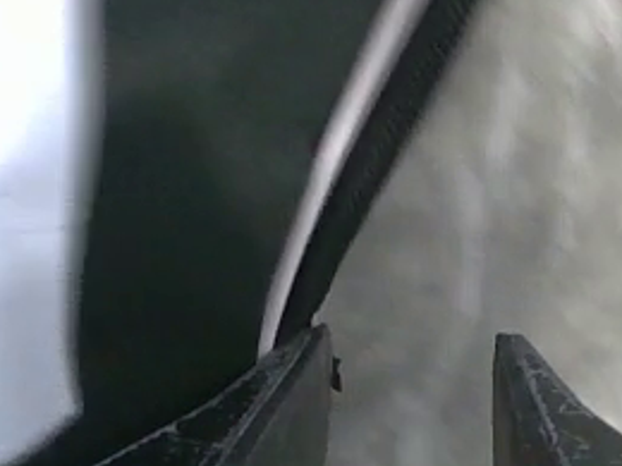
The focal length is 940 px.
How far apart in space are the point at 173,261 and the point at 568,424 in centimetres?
7.8

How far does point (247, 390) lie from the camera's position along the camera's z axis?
0.114m

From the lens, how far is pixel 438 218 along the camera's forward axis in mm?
158

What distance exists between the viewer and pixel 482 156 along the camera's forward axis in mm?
157

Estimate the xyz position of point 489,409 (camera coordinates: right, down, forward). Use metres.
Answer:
(0.032, 0.032, 0.168)

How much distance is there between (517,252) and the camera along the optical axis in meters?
0.163

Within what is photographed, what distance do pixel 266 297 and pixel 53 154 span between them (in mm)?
41

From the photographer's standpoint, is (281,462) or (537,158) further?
(537,158)

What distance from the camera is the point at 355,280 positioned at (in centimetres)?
15.7

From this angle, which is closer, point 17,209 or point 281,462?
point 281,462

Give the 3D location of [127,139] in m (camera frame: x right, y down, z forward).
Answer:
(-0.028, -0.015, 0.152)

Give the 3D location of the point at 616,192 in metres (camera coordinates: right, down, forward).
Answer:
(0.055, -0.007, 0.165)

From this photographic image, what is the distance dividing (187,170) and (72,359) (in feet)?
0.116

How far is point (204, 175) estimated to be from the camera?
0.155 metres

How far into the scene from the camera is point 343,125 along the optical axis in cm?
15.8

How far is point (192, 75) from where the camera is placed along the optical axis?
15.2 centimetres

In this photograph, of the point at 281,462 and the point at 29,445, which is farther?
the point at 29,445

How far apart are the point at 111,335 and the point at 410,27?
0.070 meters

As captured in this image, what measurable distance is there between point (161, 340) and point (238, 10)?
55 mm

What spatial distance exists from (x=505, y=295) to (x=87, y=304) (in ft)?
0.231

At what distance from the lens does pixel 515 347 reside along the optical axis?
130 millimetres
